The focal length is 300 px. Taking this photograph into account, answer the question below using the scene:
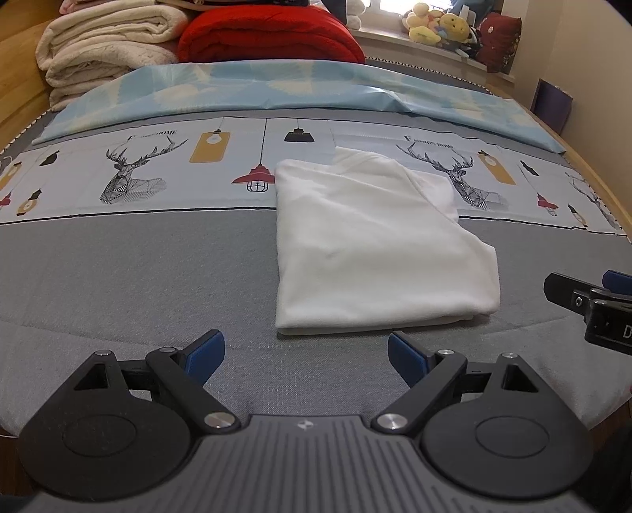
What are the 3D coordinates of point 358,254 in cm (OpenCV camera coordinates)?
(5.2, -1.1, 29.9)

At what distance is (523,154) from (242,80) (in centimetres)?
83.8

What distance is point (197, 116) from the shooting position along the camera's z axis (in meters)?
0.591

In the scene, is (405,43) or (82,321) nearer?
(82,321)

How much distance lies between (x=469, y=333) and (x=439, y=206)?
0.168 m

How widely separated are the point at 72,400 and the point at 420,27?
1633 millimetres

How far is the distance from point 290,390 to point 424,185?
12.46 inches

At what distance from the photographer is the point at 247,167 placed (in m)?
0.456

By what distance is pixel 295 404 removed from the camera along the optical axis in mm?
232

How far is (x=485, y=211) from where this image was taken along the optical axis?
43.8 cm

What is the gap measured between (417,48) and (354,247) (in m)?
1.358

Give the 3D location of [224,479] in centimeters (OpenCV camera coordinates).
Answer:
(-1.5, 4.0, 4.3)

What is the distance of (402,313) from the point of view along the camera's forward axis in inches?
10.76

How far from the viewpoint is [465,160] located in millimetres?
551

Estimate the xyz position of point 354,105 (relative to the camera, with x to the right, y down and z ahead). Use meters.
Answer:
(0.117, -0.400, 0.662)

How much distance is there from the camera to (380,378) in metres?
0.251

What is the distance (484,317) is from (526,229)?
0.253m

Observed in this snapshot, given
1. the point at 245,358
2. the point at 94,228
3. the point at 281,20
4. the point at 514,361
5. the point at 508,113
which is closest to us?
the point at 514,361

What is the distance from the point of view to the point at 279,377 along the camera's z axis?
0.812 feet

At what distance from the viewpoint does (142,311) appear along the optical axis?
277 millimetres

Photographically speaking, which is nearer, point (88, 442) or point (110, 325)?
point (88, 442)

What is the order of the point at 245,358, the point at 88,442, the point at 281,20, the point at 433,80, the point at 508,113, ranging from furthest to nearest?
1. the point at 433,80
2. the point at 508,113
3. the point at 281,20
4. the point at 245,358
5. the point at 88,442

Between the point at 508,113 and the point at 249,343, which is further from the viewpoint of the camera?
the point at 508,113
